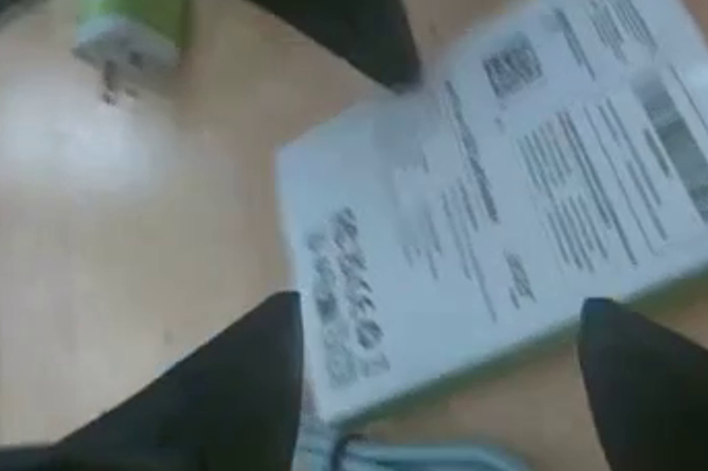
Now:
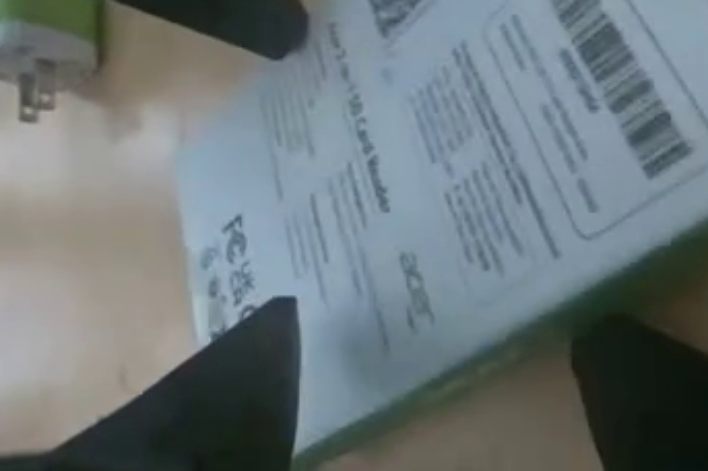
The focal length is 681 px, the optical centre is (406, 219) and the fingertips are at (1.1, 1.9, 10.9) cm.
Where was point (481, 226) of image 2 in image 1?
[577, 238]
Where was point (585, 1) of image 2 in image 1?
[665, 102]
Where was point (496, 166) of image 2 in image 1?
[590, 199]
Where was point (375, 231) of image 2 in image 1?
[484, 233]
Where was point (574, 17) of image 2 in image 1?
[657, 112]
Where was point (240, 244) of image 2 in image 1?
[351, 233]
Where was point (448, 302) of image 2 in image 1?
[547, 289]
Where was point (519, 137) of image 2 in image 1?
[609, 182]
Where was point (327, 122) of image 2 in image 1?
[441, 149]
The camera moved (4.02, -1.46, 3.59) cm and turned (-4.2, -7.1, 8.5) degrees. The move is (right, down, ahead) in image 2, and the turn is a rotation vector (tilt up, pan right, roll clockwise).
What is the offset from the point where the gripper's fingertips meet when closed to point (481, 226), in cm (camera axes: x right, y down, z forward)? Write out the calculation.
In image 1: (577, 238)
Lens distortion: small
Corrected for the turn = (577, 238) rotated by (4.2, 7.1, -8.5) degrees = (667, 155)
Parallax in x = 667 - 481 = 186 px
Pixels from centre = 667 - 406 = 261 px
Depth = (focal length * move right - pixels from centre * move ahead) / parallax = (681 * 4.02 - 261 * 3.59) / 186 = (2737.62 - 936.99) / 186 = 1800.63 / 186 = 9.7 cm
Right of the camera = (x - centre x) * depth / focal length = (481 - 406) * 9.7 / 681 = 1.1 cm
Down from the camera = (y - centre y) * depth / focal length = (226 - 219) * 9.7 / 681 = 0.1 cm
From the fingertips = (right, down, depth) - fingertips = (1.1, 0.1, 9.7) - (1.1, 1.9, 10.9) = (0.0, -1.8, -1.2) cm
Between the fingers? no
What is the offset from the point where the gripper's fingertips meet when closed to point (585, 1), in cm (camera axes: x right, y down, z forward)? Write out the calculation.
In image 1: (665, 102)
Lens distortion: small
Corrected for the turn = (665, 102) rotated by (4.2, 7.1, -8.5) degrees = (746, -5)
Parallax in x = 746 - 585 = 161 px
Pixels from centre = 746 - 406 = 340 px
Depth = (focal length * move right - pixels from centre * move ahead) / parallax = (681 * 4.02 - 340 * 3.59) / 161 = (2737.62 - 1220.6) / 161 = 1517.02 / 161 = 9.4 cm
Right of the camera = (x - centre x) * depth / focal length = (585 - 406) * 9.4 / 681 = 2.5 cm
Down from the camera = (y - centre y) * depth / focal length = (1 - 219) * 9.4 / 681 = -3.0 cm
From the fingertips = (right, down, depth) - fingertips = (2.5, -3.0, 9.4) - (1.1, 1.9, 10.9) = (1.4, -4.9, -1.5) cm
Between the fingers? no
